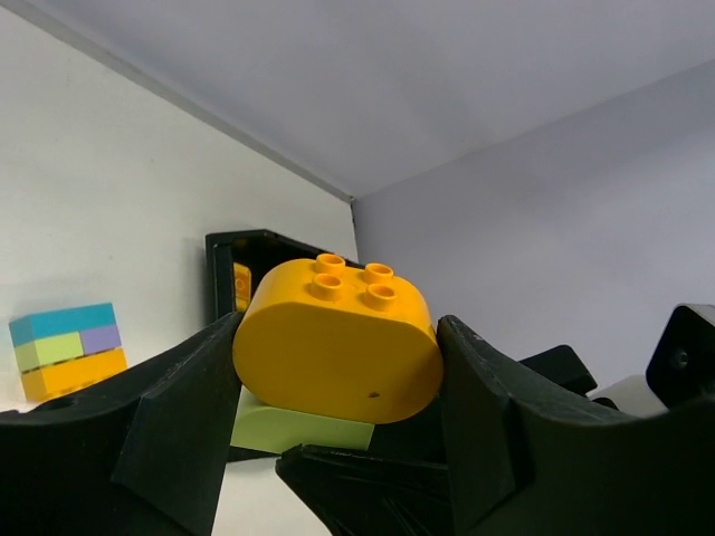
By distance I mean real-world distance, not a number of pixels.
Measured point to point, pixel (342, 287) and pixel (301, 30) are 47.9 cm apart.
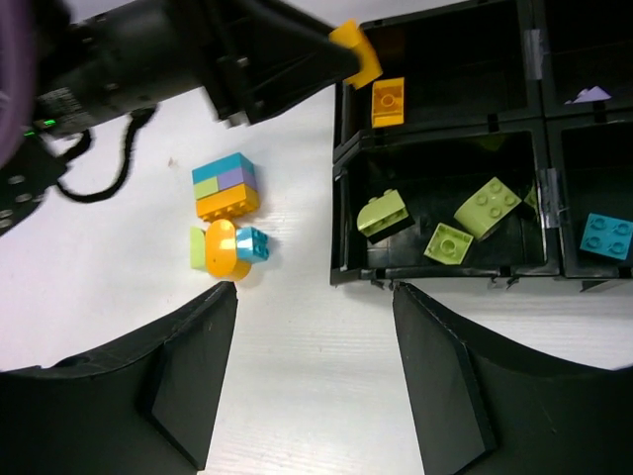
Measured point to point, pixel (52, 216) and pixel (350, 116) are 45.4 cm apart.
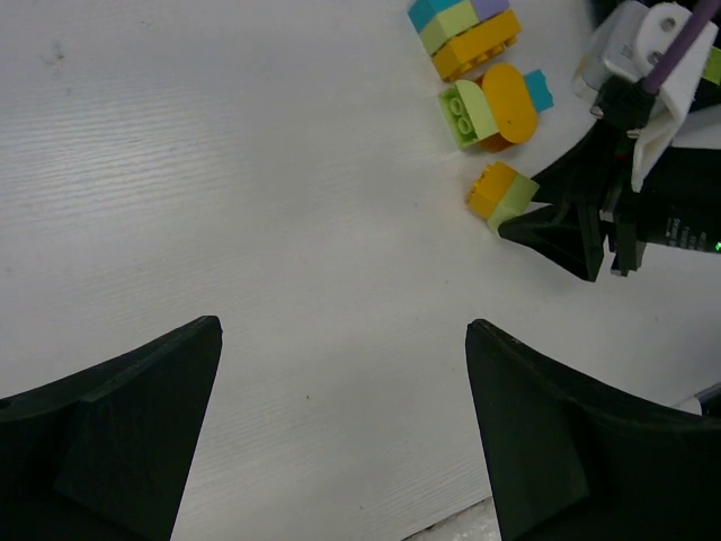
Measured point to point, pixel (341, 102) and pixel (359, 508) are 31.5 cm apart.
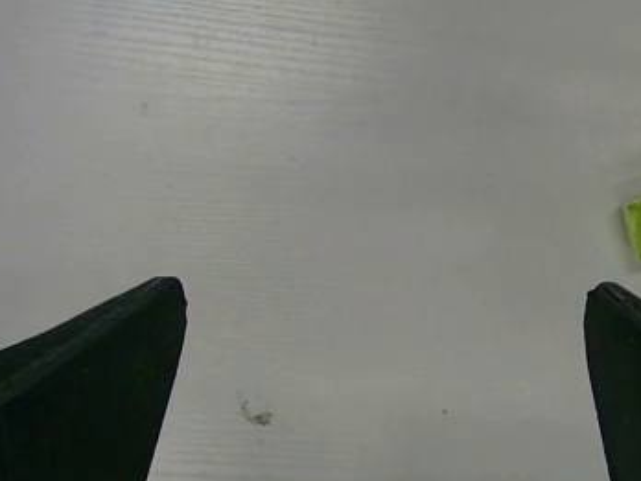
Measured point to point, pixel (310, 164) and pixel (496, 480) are 18.8 cm apart.
